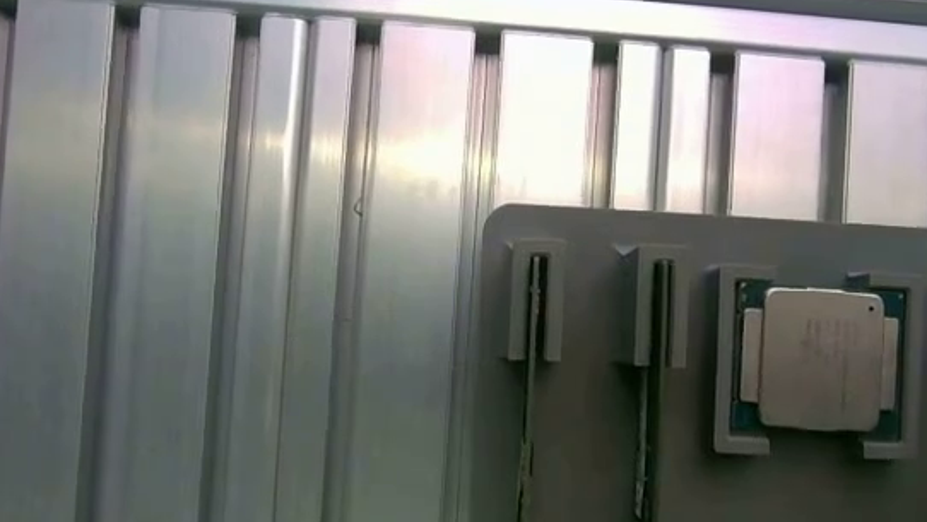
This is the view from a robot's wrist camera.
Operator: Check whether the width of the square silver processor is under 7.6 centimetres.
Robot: Yes.
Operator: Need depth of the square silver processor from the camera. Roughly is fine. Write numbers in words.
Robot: Twenty centimetres.
